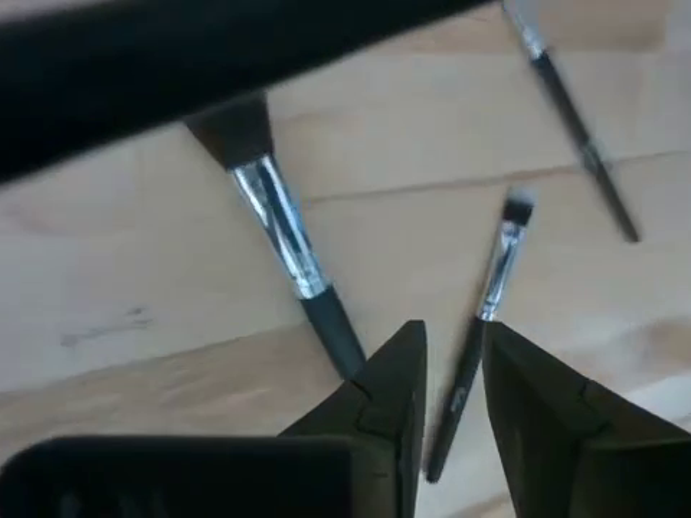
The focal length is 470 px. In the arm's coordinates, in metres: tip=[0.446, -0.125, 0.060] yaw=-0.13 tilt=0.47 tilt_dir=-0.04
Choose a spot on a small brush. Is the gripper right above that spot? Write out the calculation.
Small brush: pixel (518, 203)
Spot straight below the gripper: (359, 267)
Offset right in the picture ≈ 0.067 m
Offset up in the picture ≈ 0.018 m
Picture right, in the arm's axes = (cos(yaw), sin(yaw)) = (cos(-0.13), sin(-0.13)) = (0.992, -0.130)
Picture up, in the arm's axes = (-sin(yaw), cos(yaw)) = (0.130, 0.992)
Move = offset right × picture right + offset up × picture up = 0.067 × (0.992, -0.130) + 0.018 × (0.130, 0.992) = (0.069, 0.009) m
Goal = tip + move = (0.446, -0.125) + (0.069, 0.009) = (0.515, -0.116) m
Length of the move = √(0.069² + 0.009²) = 0.070 m
Lined up (within 0.02 m)? 0.070 ≥ 0.02, so no
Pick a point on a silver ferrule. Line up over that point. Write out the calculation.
Silver ferrule: pixel (259, 184)
Spot straight below the gripper: (359, 267)
Offset right in the picture ≈ -0.032 m
Offset up in the picture ≈ 0.032 m
Picture right, in the arm's axes = (cos(yaw), sin(yaw)) = (cos(-0.13), sin(-0.13)) = (0.992, -0.130)
Picture up, in the arm's axes = (-sin(yaw), cos(yaw)) = (0.130, 0.992)
Move = offset right × picture right + offset up × picture up = -0.032 × (0.992, -0.130) + 0.032 × (0.130, 0.992) = (-0.028, 0.036) m
Goal = tip + move = (0.446, -0.125) + (-0.028, 0.036) = (0.418, -0.089) m
Length of the move = √((-0.028)² + 0.036²) = 0.046 m
Already lined up (within 0.02 m)? 0.046 ≥ 0.02, so no
